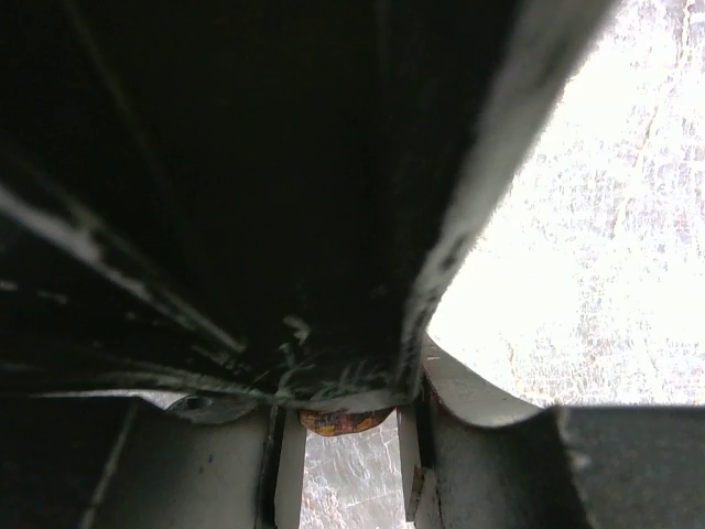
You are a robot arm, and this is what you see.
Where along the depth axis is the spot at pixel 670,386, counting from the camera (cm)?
Maybe 16 centimetres.
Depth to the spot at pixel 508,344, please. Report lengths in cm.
The camera is 16 centimetres from the spot at pixel 508,344.
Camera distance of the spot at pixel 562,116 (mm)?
139 millimetres.
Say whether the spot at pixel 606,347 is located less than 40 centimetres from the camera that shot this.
yep
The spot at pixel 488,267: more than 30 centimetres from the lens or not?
nope
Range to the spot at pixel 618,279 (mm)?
Around 153 millimetres.
